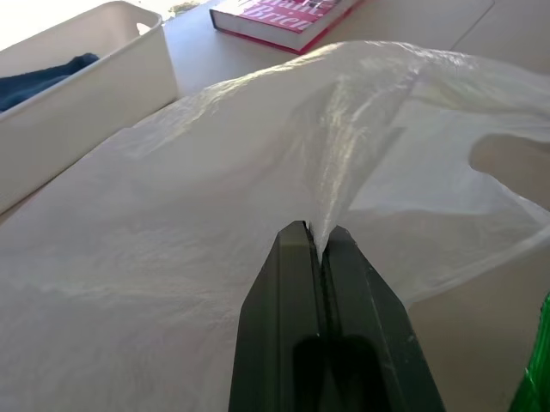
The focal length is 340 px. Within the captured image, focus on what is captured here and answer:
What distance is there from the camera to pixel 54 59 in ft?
1.218

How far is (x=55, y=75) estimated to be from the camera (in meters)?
0.350

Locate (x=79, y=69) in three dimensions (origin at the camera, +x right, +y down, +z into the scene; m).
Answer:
(-0.208, -0.148, 0.361)

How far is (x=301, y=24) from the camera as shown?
1.415 ft

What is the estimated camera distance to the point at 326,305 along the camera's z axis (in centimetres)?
6.3

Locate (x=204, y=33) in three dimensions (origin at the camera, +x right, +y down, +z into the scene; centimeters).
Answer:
(-10.5, -26.0, 50.7)

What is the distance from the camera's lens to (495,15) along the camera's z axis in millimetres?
436

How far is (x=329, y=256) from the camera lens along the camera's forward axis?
7.0 centimetres

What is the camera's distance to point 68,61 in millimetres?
380

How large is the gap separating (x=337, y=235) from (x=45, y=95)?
324 millimetres

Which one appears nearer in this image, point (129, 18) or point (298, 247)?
point (298, 247)

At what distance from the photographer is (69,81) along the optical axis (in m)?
0.303

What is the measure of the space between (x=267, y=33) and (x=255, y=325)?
47.1 cm

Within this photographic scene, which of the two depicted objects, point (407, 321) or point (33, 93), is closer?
point (407, 321)

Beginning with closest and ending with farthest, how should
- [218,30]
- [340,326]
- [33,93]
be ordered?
1. [340,326]
2. [33,93]
3. [218,30]

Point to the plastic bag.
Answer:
(259, 215)

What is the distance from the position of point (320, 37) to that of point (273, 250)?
45.6cm

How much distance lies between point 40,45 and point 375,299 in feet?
1.455
